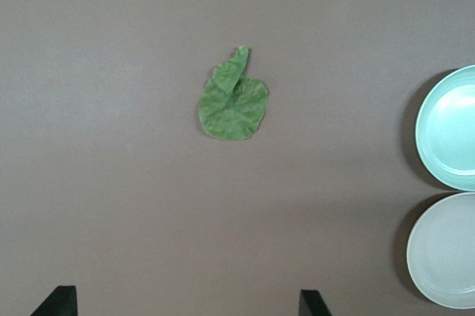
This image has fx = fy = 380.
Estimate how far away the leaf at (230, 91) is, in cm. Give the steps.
Real span: about 9.9 cm
Opposite edges: (207, 83), (266, 105)
Span in pixels = sqrt((266 - 207)^2 + (105 - 83)^2) = 63 px
Depth = focal length * real span / span in pixels = 380 * 9.9 / 63 = 59.7 cm
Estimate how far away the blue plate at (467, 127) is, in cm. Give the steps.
Real span: about 19.3 cm
Opposite edges: (468, 66), (468, 190)
Span in pixels = 190 - 66 = 124 px
Depth = focal length * real span / span in pixels = 380 * 19.3 / 124 = 59.1 cm
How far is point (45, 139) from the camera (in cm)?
62.2
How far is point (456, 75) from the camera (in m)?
0.578
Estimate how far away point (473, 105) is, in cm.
59.5
